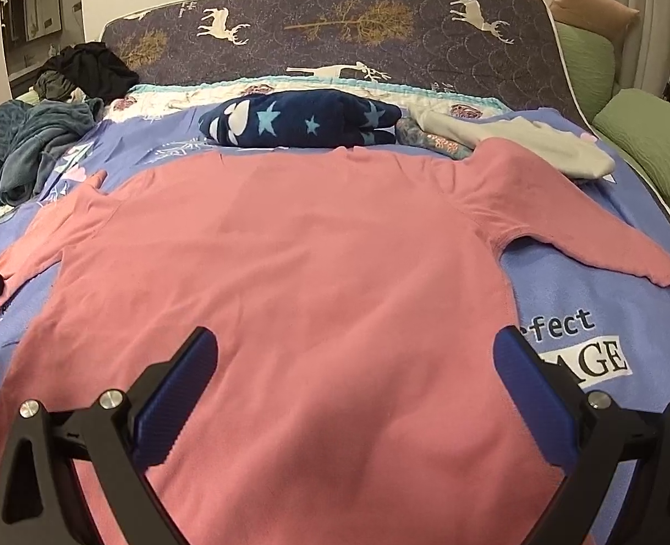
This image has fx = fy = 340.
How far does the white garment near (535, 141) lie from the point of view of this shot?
Approximately 35.6 cm.

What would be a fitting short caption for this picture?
Pink top spread on a bed

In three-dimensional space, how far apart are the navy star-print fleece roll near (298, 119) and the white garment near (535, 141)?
Approximately 33.2 cm.

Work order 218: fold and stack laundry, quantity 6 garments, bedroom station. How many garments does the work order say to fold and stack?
The work order calls for 6 garments.

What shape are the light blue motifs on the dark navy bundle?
Five-pointed stars

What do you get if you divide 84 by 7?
Twelve

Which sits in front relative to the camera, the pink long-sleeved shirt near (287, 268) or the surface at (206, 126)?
The pink long-sleeved shirt near (287, 268).

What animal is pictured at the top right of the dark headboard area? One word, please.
Deer

